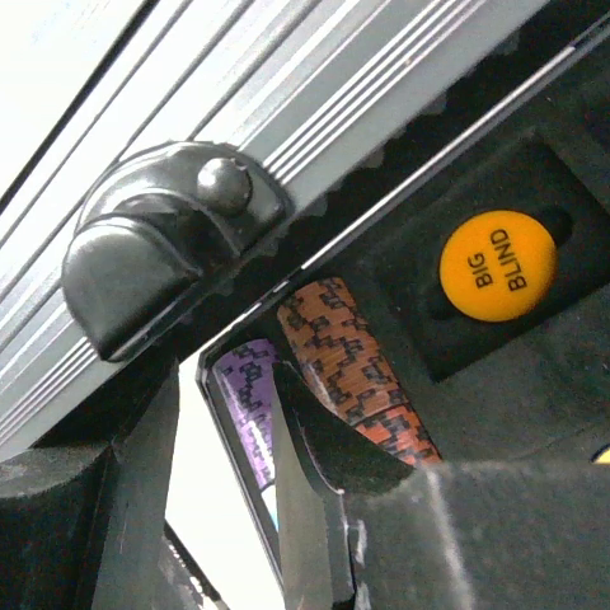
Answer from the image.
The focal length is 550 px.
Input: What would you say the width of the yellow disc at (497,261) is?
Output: 4.6cm
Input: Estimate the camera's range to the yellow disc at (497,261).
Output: 23.5cm
